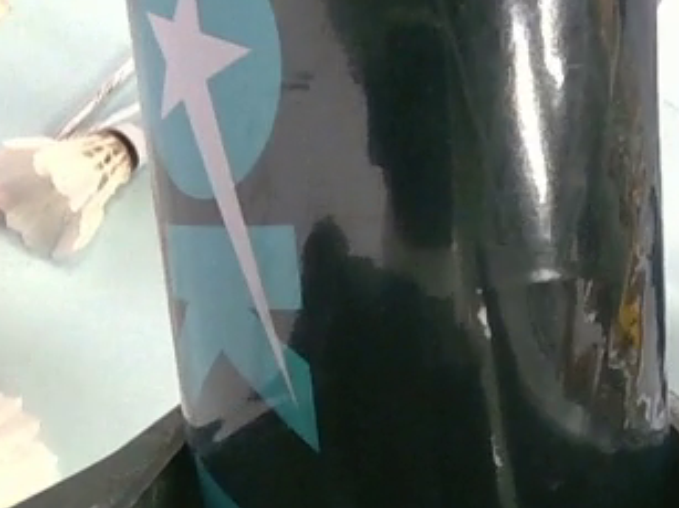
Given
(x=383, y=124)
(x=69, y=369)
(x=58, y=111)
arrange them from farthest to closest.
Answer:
(x=58, y=111), (x=69, y=369), (x=383, y=124)

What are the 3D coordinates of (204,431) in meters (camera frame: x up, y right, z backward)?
(-0.022, -0.016, -0.109)

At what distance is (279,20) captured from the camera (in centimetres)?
9.1

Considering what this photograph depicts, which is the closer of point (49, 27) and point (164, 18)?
point (164, 18)

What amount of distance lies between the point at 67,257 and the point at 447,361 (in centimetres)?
42.4

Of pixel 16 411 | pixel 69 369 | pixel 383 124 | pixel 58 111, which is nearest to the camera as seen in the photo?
pixel 383 124

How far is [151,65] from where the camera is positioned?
105 millimetres

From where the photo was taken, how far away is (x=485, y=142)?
8.8 centimetres

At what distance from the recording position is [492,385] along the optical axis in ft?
0.30

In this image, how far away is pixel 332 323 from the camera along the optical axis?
0.304ft

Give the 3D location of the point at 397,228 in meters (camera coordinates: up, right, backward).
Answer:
(0.003, 0.006, -0.090)

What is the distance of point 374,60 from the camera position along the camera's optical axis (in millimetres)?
88

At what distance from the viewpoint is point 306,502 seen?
97 millimetres

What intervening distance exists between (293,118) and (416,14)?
0.02 metres

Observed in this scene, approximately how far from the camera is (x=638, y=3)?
3.74 inches

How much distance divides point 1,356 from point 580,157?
0.41 m

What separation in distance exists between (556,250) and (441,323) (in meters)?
0.01

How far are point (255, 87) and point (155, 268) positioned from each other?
1.318 feet

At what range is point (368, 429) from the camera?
0.305ft

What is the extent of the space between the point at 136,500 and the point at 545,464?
0.156 ft

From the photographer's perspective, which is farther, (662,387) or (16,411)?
(16,411)

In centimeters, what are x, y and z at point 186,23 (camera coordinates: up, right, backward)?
(2.5, -1.6, -9.8)

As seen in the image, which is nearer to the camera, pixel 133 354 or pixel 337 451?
pixel 337 451
